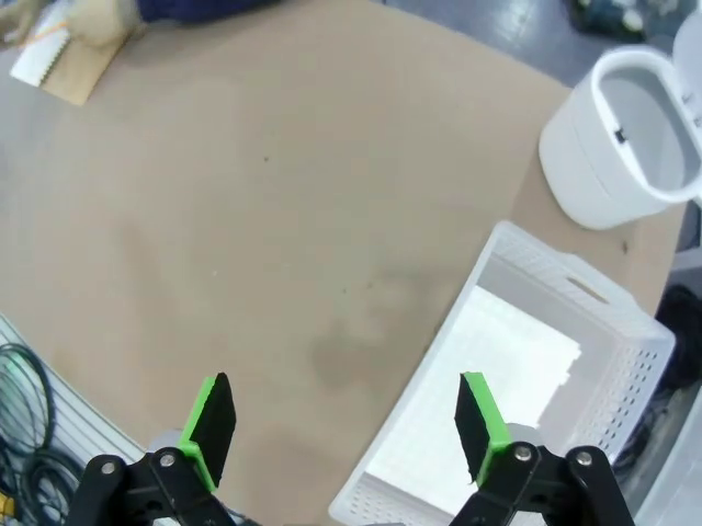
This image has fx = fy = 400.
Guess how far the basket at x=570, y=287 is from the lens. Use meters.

about 0.329 m

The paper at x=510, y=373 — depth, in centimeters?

about 36.2 cm

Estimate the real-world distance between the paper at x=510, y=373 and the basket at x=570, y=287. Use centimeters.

about 10.2 cm

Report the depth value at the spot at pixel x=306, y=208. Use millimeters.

about 393 mm

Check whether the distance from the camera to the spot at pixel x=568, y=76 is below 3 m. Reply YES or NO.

YES

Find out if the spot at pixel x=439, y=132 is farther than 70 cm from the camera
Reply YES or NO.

NO

